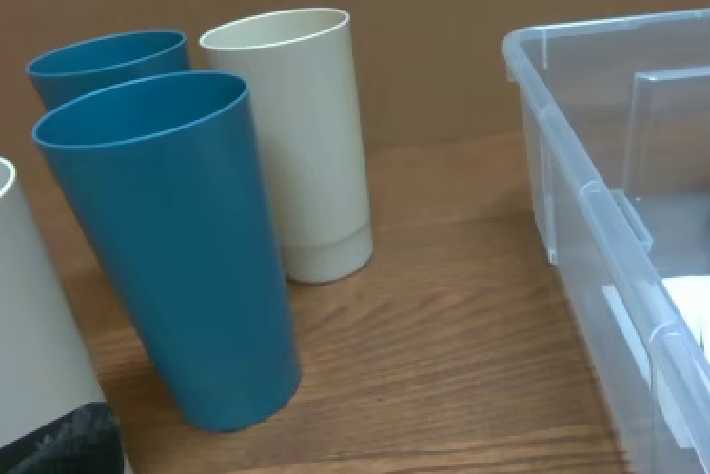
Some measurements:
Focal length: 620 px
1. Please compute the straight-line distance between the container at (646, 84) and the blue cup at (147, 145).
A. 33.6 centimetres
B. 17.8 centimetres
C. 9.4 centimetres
A
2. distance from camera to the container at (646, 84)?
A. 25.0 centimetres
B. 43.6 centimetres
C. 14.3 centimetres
B
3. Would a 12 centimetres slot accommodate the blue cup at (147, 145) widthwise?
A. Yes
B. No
A
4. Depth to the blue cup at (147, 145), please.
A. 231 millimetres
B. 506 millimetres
A
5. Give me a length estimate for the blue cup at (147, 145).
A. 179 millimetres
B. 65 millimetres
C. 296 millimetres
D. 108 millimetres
A
